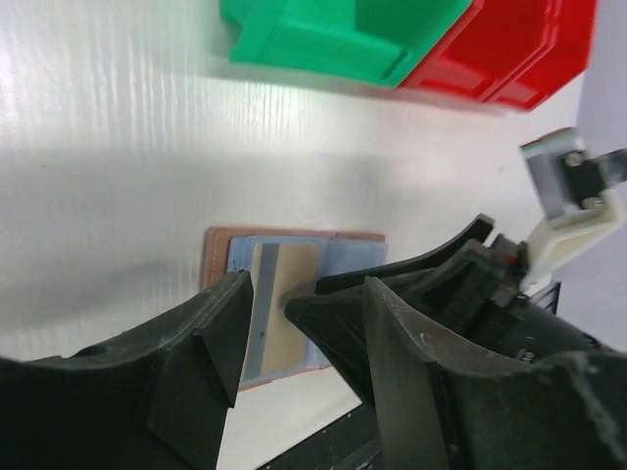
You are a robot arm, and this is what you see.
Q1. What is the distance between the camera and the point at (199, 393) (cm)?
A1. 8.8 centimetres

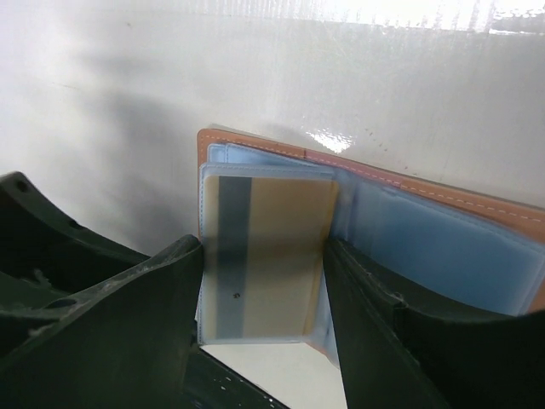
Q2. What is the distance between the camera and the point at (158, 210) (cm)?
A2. 21.1 centimetres

